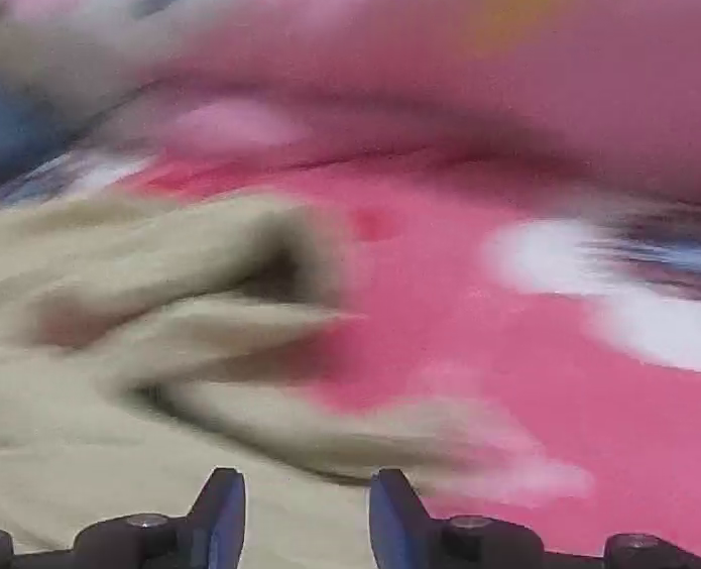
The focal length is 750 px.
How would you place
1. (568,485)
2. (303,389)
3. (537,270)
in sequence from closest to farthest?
(568,485)
(303,389)
(537,270)

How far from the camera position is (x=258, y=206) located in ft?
1.085

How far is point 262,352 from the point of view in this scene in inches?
12.08

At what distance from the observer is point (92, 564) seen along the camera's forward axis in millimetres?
78

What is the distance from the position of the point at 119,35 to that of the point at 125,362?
1.370ft

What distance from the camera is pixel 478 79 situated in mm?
481

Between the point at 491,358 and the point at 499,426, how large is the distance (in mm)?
53

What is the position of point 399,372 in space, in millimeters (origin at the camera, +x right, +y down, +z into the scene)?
(21, 37, 315)

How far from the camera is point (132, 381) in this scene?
11.26 inches

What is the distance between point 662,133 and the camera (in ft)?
1.390

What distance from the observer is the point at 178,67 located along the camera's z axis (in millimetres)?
610

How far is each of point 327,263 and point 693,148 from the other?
25.9 centimetres

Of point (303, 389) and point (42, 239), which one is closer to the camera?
point (303, 389)

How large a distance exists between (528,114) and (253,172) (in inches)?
8.87

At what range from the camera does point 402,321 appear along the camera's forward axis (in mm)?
359

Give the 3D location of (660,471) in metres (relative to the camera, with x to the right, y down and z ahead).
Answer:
(0.110, 0.064, 0.244)

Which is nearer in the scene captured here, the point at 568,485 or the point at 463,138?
the point at 568,485

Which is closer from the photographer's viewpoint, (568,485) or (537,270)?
(568,485)

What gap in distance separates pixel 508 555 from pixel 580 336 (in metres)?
0.269

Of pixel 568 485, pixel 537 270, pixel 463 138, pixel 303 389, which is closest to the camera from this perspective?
pixel 568 485

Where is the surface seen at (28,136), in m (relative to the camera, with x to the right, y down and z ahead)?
(-0.311, -0.148, 0.676)

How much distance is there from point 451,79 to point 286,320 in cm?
27.3

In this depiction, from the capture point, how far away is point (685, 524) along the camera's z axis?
218 millimetres
